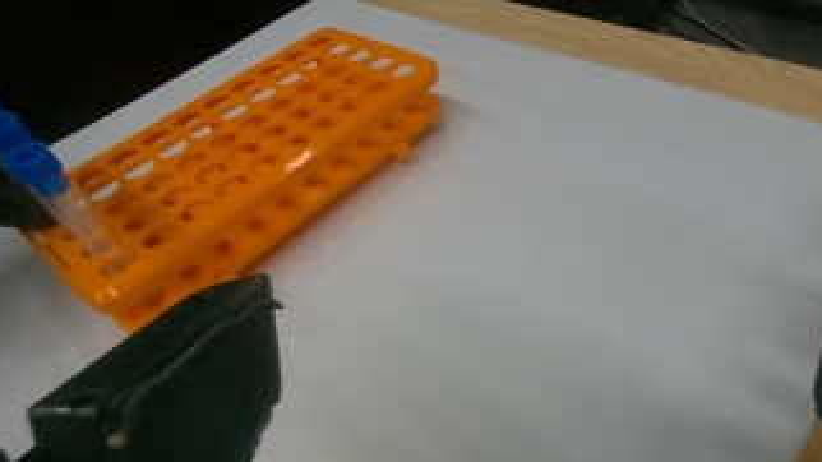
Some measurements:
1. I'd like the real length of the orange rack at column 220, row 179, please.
Roughly 240 millimeters.
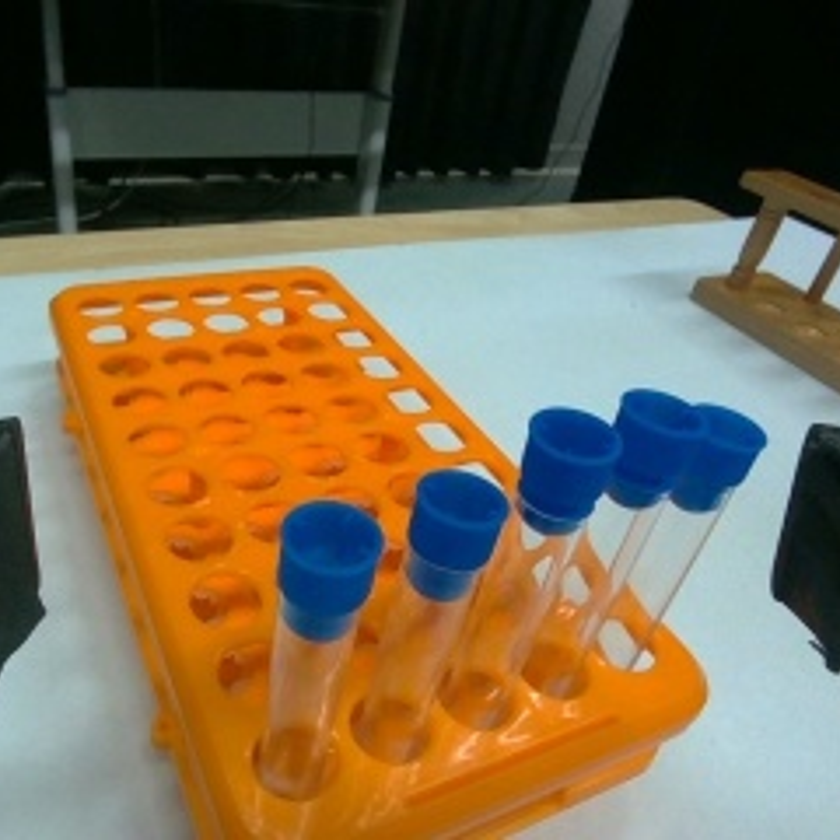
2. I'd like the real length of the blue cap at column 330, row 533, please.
Roughly 22 millimeters.
